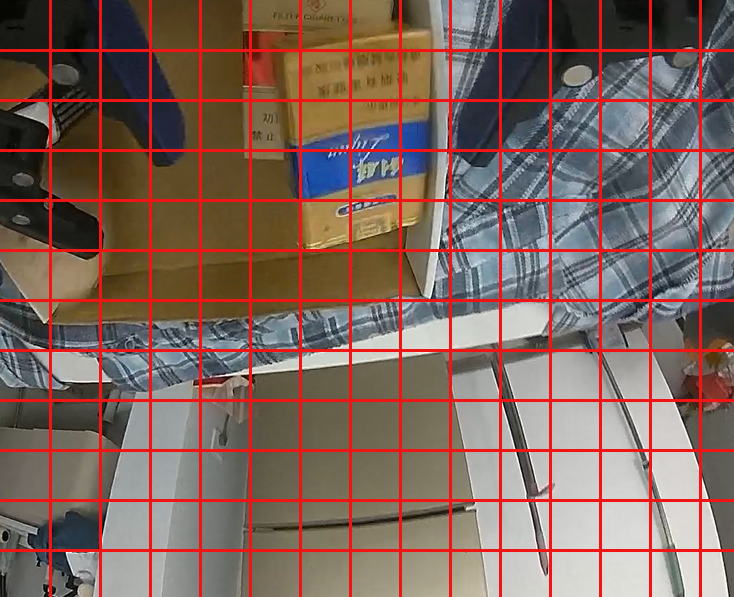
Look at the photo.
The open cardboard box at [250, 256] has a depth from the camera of two hundred thirty-eight millimetres.
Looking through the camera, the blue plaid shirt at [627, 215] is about two hundred twenty-two millimetres away.
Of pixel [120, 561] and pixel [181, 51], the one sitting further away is pixel [120, 561].
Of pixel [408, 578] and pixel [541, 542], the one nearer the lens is pixel [408, 578].
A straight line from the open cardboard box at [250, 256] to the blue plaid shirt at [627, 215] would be two hundred thirty-three millimetres long.
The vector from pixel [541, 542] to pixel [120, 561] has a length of one thousand one hundred twenty-one millimetres.
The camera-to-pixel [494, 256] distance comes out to two hundred fifty-three millimetres.
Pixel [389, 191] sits one hundred sixty-eight millimetres from the camera.
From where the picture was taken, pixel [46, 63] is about fifty-five millimetres away.
